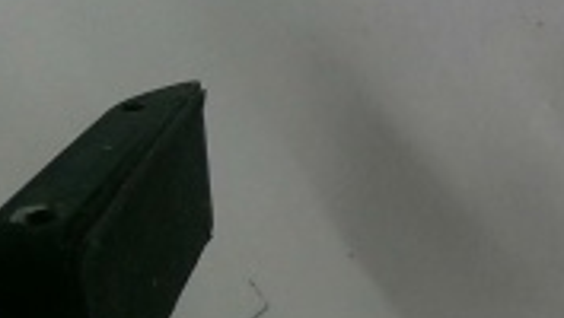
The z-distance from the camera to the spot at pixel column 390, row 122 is 13.1 cm.
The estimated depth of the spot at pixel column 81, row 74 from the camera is 14.7 cm.
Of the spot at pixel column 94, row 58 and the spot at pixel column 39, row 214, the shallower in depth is the spot at pixel column 39, row 214.
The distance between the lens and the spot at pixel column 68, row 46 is 14.7 cm.
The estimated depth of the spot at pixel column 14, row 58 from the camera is 15.0 cm.
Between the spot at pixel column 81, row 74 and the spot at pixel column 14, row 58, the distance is 1.5 cm.
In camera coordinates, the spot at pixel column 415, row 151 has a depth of 13.1 cm.
